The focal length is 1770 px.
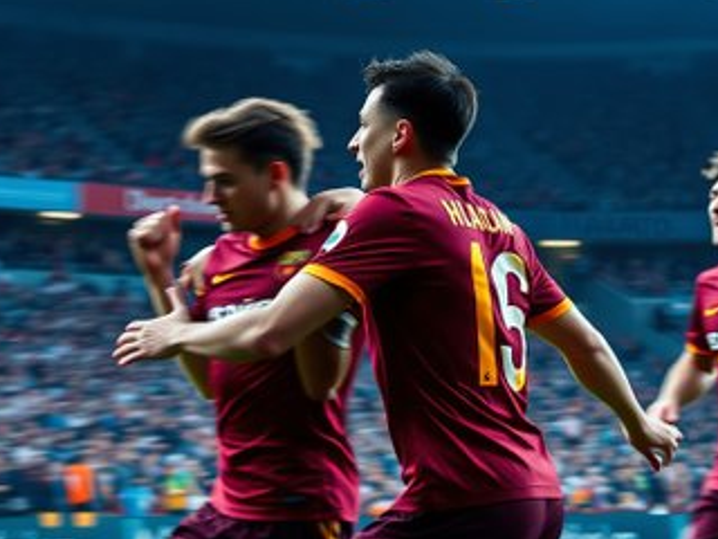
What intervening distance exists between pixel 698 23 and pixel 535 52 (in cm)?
461

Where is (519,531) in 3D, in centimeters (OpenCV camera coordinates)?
(43, 70, 474)

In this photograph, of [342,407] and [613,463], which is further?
[613,463]

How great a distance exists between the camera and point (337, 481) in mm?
5906

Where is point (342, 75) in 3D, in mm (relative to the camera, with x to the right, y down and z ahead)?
(-441, -5135, 47050)

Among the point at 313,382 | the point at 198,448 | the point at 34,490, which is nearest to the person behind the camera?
the point at 313,382

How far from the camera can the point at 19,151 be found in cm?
4011

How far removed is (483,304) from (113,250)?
3690 cm

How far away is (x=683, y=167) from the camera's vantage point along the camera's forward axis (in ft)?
155

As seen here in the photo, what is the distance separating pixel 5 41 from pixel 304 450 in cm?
3810

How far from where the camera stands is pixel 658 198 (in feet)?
153

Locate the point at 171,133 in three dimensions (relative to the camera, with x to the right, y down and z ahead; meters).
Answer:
(-4.55, -3.30, 43.53)

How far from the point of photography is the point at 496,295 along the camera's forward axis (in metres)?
4.89

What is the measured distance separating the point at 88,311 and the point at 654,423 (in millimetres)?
33203

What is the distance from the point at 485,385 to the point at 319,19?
1621 inches

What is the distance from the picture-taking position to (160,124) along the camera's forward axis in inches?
1720

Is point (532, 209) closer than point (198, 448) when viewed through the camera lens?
No

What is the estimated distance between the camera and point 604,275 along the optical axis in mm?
47095

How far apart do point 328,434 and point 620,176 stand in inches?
1661

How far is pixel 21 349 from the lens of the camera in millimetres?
35493

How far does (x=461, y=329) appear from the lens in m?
4.77

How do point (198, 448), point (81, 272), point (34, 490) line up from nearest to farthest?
point (34, 490) → point (198, 448) → point (81, 272)
